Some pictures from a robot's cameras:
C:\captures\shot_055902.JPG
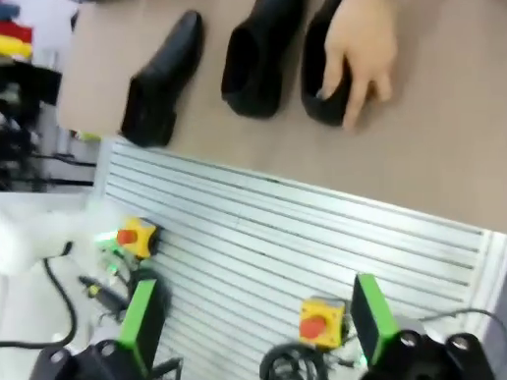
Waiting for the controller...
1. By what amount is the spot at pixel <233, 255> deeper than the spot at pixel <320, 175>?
9.5 inches
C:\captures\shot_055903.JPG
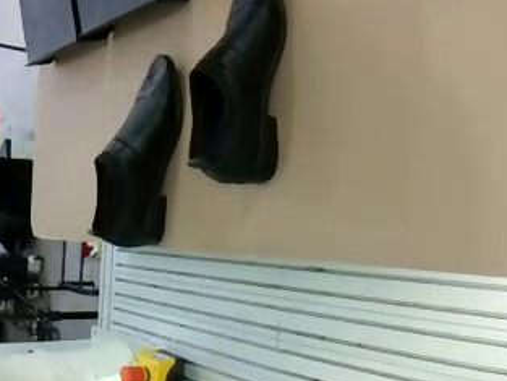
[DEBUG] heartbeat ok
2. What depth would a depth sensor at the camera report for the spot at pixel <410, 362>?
26.5 inches
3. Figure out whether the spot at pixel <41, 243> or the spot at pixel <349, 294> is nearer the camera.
the spot at pixel <349, 294>
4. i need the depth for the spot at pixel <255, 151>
25.3 inches
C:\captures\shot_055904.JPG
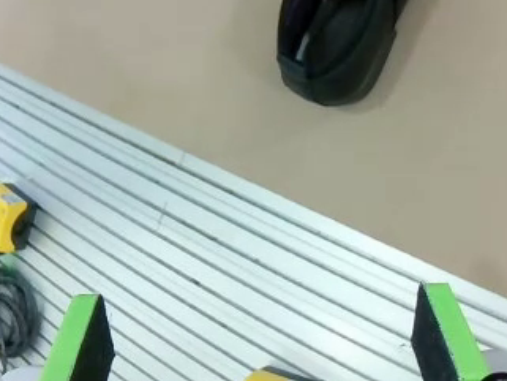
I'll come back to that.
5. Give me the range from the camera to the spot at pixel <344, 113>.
18.0 inches
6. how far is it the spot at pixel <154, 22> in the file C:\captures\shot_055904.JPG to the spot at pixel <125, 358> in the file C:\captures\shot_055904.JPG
17.8 inches
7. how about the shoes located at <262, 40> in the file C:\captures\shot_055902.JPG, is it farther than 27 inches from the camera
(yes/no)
no
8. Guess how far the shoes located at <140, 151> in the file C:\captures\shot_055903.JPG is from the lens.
30.7 inches
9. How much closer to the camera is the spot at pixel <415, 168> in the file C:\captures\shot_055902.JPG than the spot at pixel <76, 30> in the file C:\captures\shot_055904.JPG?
5.5 inches
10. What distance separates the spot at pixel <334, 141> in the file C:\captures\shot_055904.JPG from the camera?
18.3 inches
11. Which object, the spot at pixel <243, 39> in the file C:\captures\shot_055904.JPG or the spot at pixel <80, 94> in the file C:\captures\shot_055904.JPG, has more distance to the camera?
the spot at pixel <80, 94> in the file C:\captures\shot_055904.JPG
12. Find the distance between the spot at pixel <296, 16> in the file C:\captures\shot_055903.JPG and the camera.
26.3 inches
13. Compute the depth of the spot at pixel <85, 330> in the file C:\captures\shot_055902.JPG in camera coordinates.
40.0 inches
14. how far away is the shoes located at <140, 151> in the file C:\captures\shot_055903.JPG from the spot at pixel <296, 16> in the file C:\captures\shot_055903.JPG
10.9 inches
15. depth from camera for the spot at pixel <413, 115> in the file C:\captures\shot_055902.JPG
17.8 inches
